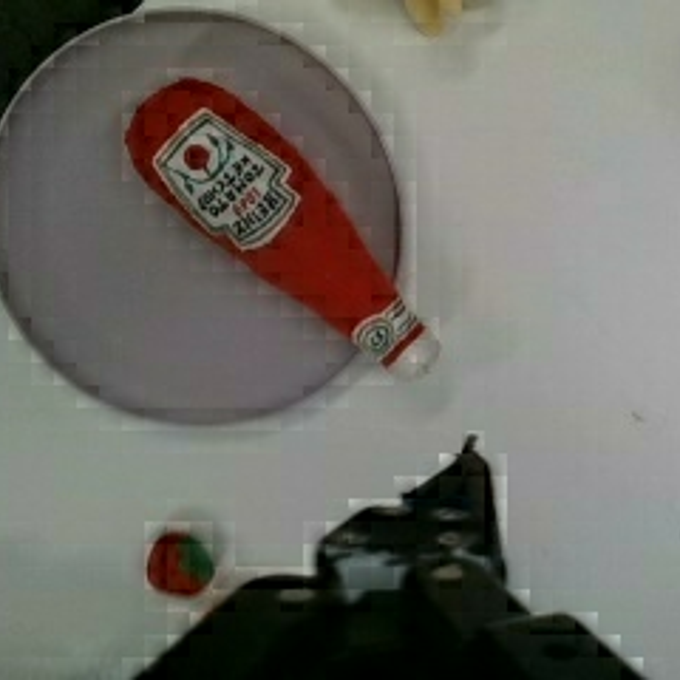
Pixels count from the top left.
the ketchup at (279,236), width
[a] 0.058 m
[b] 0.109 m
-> [a] 0.058 m
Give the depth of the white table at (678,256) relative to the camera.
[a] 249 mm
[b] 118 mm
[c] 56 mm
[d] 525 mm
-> [d] 525 mm
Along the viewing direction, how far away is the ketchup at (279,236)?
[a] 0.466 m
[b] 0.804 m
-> [a] 0.466 m
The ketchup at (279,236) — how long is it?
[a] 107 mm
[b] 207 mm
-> [b] 207 mm
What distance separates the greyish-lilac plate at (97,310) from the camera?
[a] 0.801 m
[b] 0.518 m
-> [b] 0.518 m
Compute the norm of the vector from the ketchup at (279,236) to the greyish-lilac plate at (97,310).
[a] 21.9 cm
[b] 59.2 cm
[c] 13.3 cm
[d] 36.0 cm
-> [c] 13.3 cm
